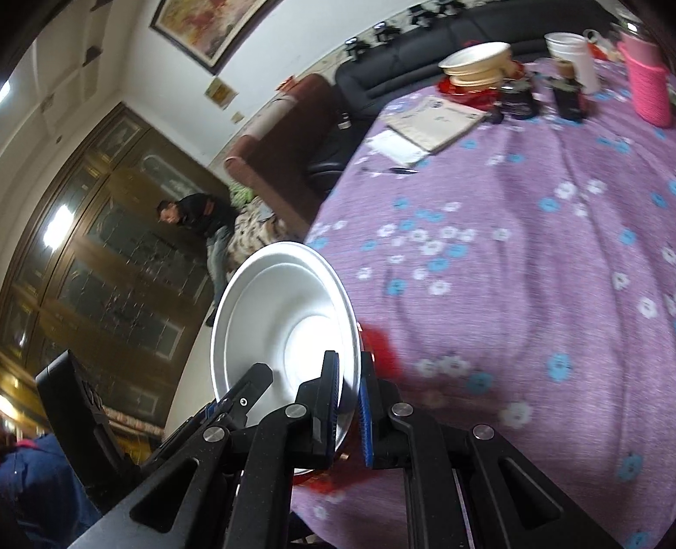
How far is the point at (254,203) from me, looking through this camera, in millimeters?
I'd estimate 2236 mm.

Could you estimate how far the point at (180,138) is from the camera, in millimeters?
Depth: 2571 mm.

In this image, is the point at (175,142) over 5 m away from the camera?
no

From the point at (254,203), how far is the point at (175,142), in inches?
About 66.8 in apart.

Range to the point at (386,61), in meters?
1.111 m from the camera.

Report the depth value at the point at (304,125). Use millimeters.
About 1405 mm from the camera.

